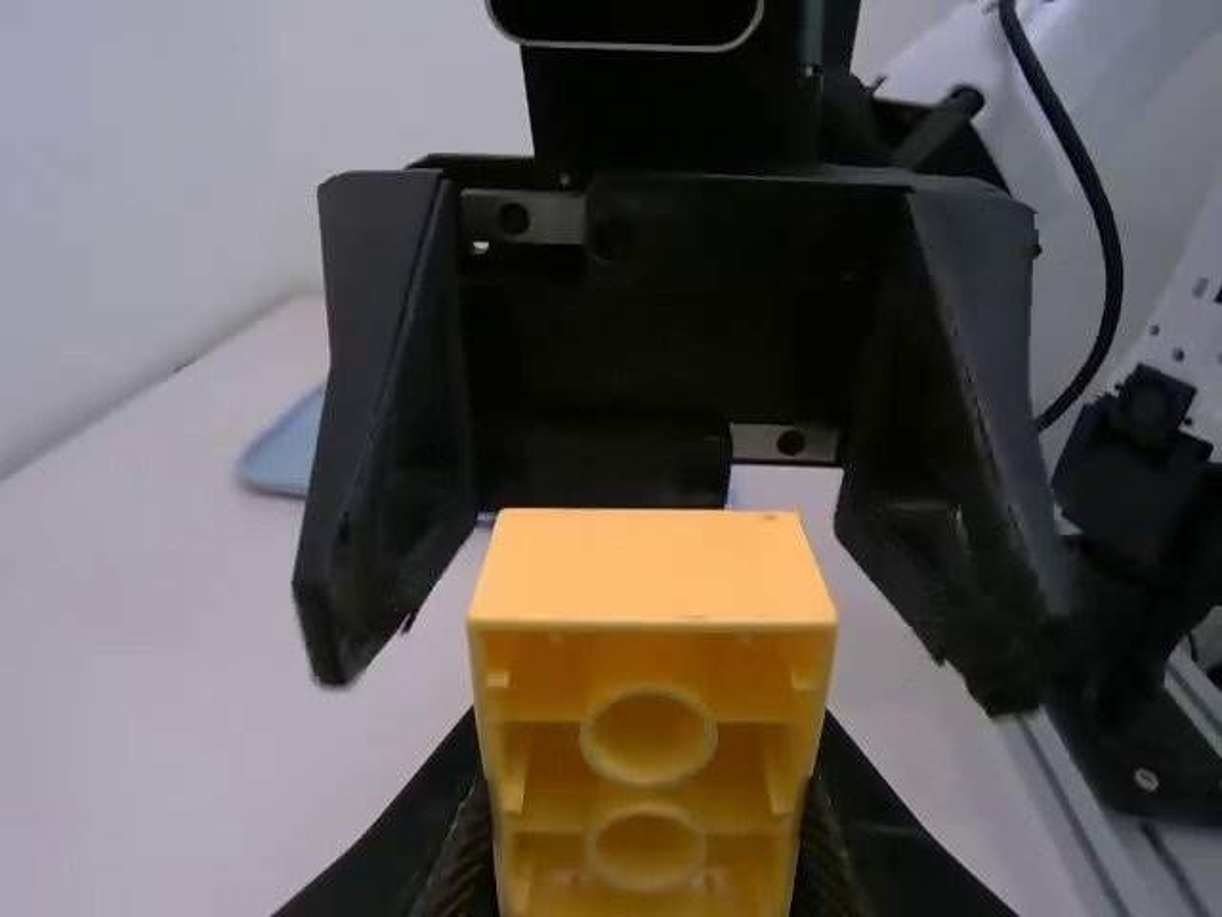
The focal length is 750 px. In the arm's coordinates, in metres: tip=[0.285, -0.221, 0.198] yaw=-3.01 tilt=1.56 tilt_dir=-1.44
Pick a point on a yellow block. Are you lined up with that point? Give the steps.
Yellow block: at (650, 575)
Where the gripper would land if it went straight down: (631, 736)
Offset right in the picture ≈ -0.002 m
Offset up in the picture ≈ -0.013 m (measured parallel to the ground, though from here the point appears above the landing spot)
Picture right, in the arm's axes = (cos(yaw), sin(yaw)) = (cos(-3.01), sin(-3.01)) = (-0.991, -0.131)
Picture up, in the arm's axes = (-sin(yaw), cos(yaw)) = (0.131, -0.991)
Move = offset right * picture right + offset up * picture up = -0.002 * (-0.991, -0.131) + (-0.013) * (0.131, -0.991) = (0.000, 0.013) m
Goal = tip + move = (0.285, -0.221) + (0.000, 0.013) = (0.285, -0.208) m
Length of the move = sqrt(0.000^2 + 0.013^2) = 0.013 m
Lined up (within 0.02 m)? 0.013 < 0.02, so yes
